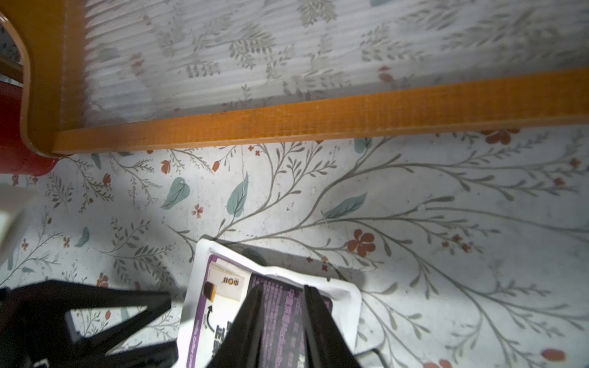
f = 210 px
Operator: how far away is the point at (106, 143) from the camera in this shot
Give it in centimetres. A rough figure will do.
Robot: 17 centimetres
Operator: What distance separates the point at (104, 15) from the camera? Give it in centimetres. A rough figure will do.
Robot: 21 centimetres
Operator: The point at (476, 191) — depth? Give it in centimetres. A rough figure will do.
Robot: 11 centimetres
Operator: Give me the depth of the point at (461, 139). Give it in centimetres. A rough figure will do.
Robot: 11 centimetres
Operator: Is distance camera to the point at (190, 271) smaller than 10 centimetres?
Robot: No
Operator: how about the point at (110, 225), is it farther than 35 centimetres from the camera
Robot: No
